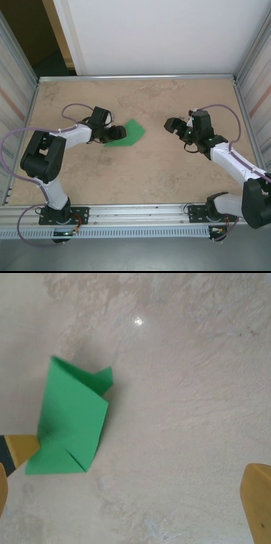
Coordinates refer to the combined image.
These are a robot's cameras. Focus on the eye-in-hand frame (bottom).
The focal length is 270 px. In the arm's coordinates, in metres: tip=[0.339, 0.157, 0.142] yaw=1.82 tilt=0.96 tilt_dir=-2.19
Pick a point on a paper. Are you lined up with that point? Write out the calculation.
Paper: at (72, 414)
Spot straight below the gripper: (250, 455)
Offset right in the picture ≈ -0.178 m
Offset up in the picture ≈ 0.037 m
Picture right, in the arm's axes = (cos(yaw), sin(yaw)) = (cos(1.82), sin(1.82)) = (-0.247, 0.969)
Picture up, in the arm's axes = (-sin(yaw), cos(yaw)) = (-0.969, -0.247)
Move = offset right × picture right + offset up × picture up = -0.178 × (-0.247, 0.969) + 0.037 × (-0.969, -0.247) = (0.008, -0.182) m
Target = tip + move = (0.339, 0.157) + (0.008, -0.182) = (0.347, -0.025) m
Length of the move = √(0.008² + (-0.182)²) = 0.182 m
Lined up (within 0.02 m)? 0.182 ≥ 0.02, so no
